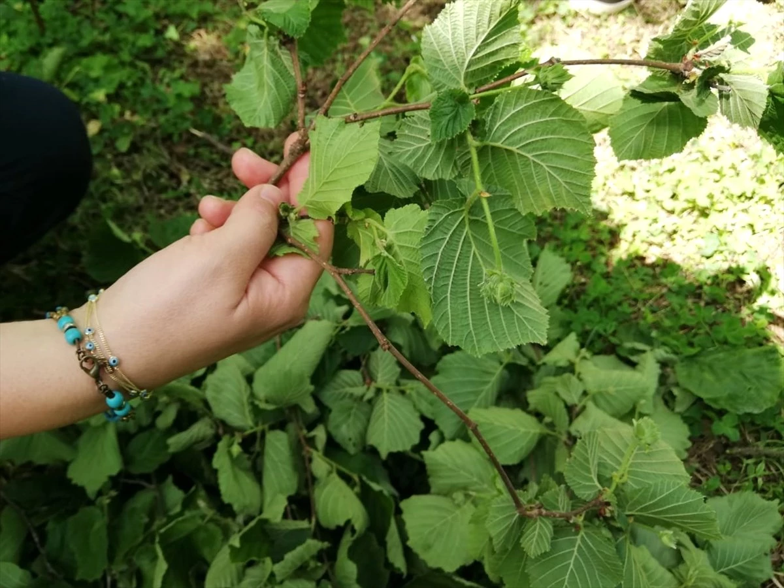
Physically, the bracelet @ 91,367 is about 6.8 cm in length.
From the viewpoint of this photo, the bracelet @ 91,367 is 43.9 cm away.
